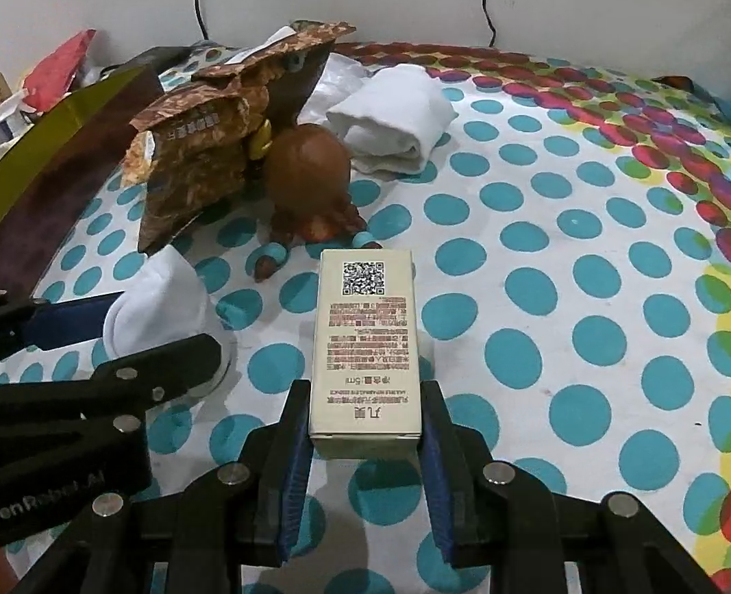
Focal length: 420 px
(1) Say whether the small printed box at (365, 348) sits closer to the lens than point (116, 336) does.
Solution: yes
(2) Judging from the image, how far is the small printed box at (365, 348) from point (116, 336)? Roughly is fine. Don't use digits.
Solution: ten centimetres
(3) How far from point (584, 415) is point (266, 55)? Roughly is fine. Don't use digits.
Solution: nineteen centimetres
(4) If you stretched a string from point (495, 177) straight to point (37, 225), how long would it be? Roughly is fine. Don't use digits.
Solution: thirty-two centimetres
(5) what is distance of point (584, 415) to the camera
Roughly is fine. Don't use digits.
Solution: fourteen centimetres
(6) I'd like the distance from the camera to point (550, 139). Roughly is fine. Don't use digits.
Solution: twenty-four centimetres
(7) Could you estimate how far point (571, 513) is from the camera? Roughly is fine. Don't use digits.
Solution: seven centimetres
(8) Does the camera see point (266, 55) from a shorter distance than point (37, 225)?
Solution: yes
